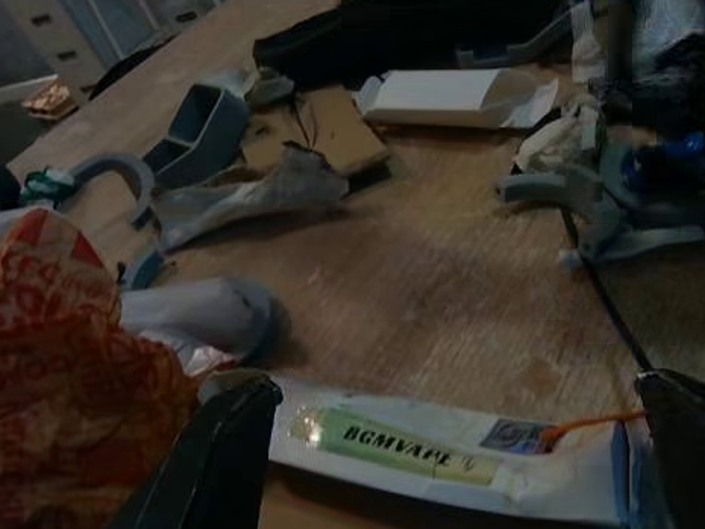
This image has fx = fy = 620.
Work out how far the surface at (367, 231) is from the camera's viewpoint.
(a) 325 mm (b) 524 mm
(a)
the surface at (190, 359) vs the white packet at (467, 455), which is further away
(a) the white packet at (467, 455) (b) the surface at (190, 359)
(b)
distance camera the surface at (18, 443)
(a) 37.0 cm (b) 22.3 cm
(b)
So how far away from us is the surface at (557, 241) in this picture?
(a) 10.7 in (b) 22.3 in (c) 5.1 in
(a)
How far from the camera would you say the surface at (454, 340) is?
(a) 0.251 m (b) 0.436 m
(a)
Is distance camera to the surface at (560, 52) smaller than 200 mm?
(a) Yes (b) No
(b)
